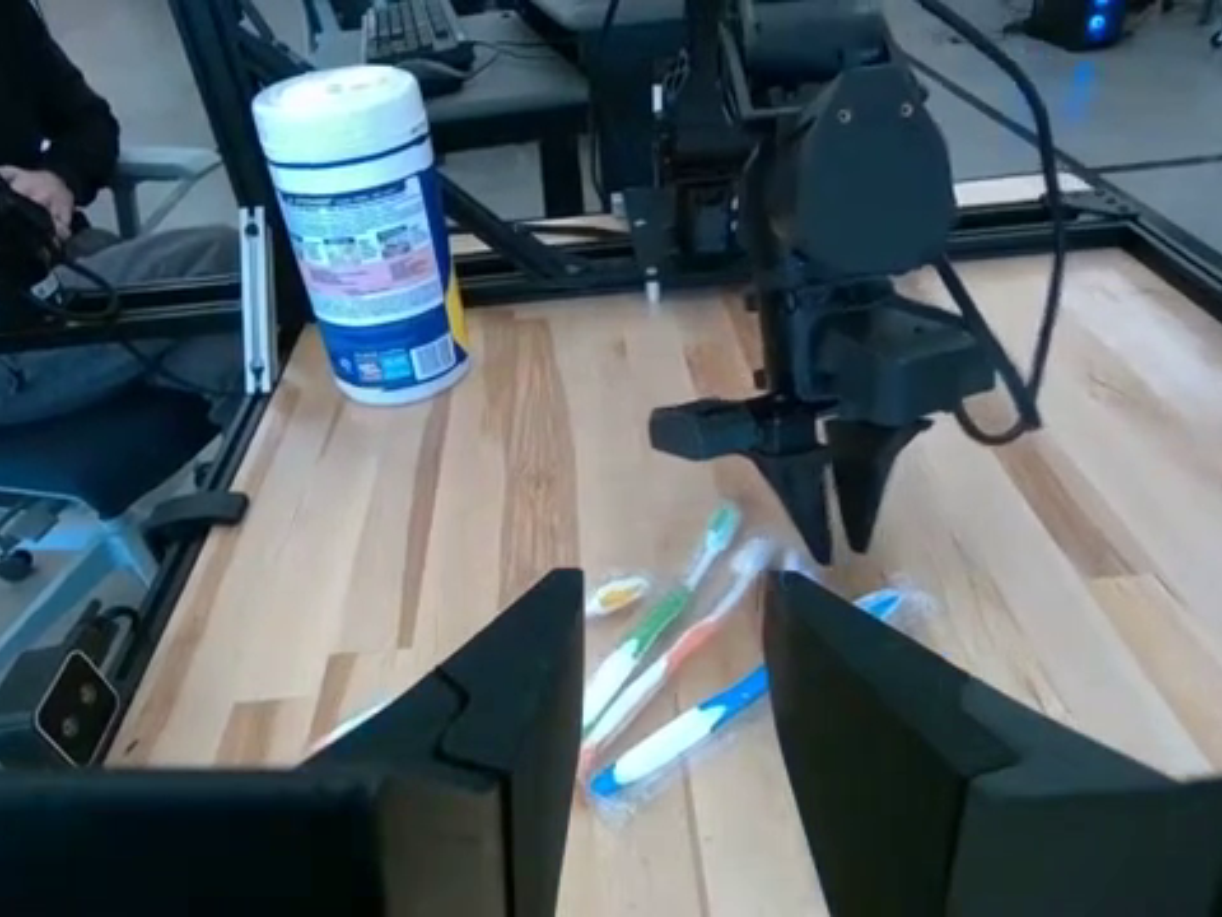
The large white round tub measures 4.0 inches across.
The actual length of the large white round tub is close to 8.9 inches.
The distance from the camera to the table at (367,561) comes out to 19.2 inches.
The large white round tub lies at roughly 21.0 inches from the camera.
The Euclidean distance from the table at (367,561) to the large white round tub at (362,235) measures 8.3 inches.
